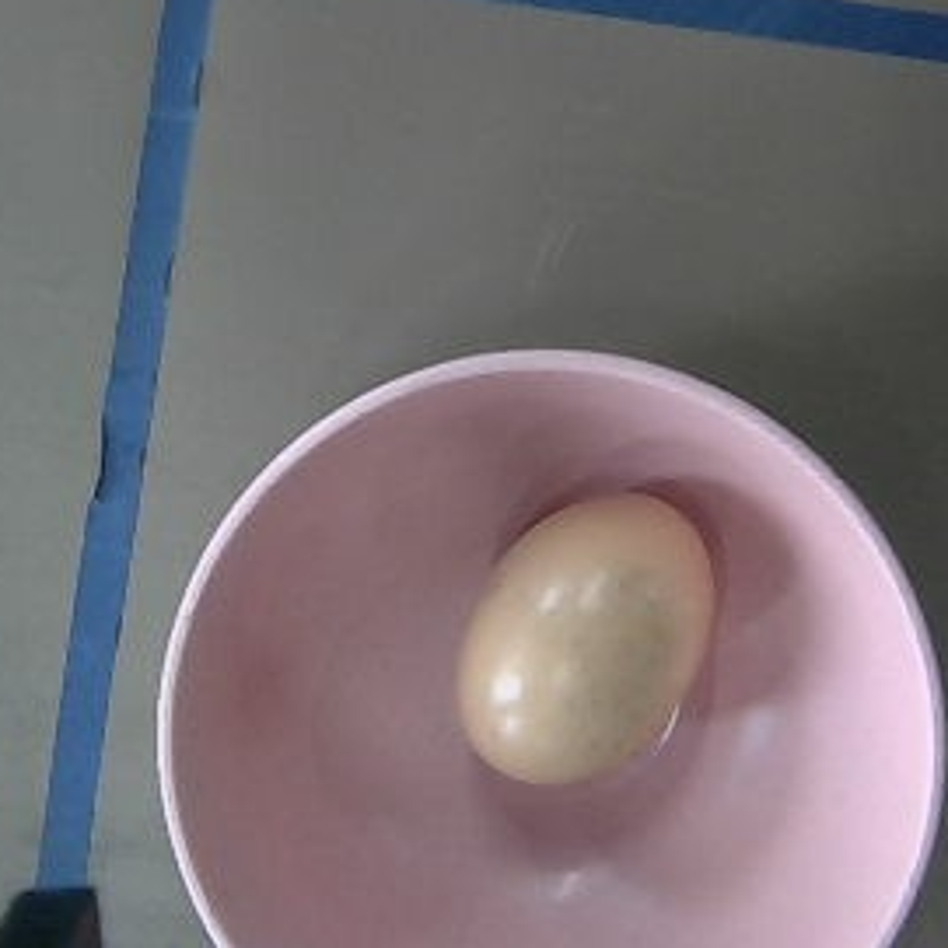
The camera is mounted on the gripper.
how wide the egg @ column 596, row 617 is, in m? 0.041 m
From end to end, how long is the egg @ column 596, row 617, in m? 0.058 m
